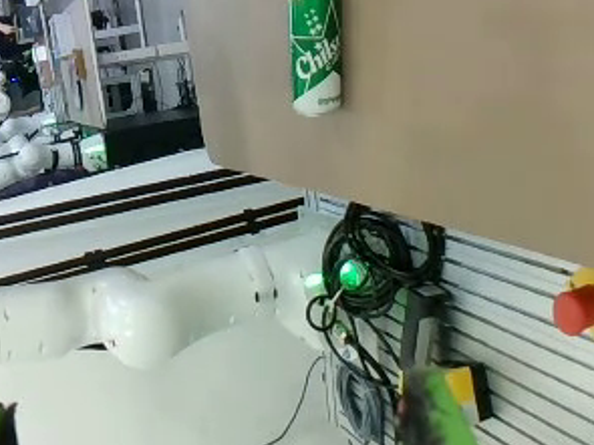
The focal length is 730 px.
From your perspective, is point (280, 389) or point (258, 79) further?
point (280, 389)

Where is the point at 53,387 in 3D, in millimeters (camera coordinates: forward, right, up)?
(1807, -636, -441)

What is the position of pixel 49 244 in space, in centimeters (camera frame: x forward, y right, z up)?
(165.5, -58.7, -5.5)

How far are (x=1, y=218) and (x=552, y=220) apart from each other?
1391 millimetres

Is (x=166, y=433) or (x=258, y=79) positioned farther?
(x=166, y=433)

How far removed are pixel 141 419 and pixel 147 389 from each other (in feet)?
0.305

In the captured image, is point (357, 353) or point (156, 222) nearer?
point (357, 353)

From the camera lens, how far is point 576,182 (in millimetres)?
485

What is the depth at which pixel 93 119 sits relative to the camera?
3246mm

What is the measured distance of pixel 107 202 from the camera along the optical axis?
1.672 m

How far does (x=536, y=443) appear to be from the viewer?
30.93 inches

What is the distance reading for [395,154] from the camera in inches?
27.32

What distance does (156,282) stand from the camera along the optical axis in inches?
38.25

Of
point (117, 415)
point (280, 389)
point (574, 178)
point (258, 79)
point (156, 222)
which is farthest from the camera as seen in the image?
point (280, 389)

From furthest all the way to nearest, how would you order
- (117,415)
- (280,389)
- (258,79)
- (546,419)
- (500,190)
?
1. (280,389)
2. (117,415)
3. (258,79)
4. (546,419)
5. (500,190)

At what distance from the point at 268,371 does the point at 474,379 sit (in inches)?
50.62

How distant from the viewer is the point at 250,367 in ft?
6.746

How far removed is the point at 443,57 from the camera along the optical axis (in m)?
0.589

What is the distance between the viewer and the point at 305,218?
121.5 cm

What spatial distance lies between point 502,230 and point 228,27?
0.581m

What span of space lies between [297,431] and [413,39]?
5.720 feet

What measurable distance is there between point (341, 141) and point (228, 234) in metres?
1.091

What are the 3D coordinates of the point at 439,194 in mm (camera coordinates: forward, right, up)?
(639, 128, 25)
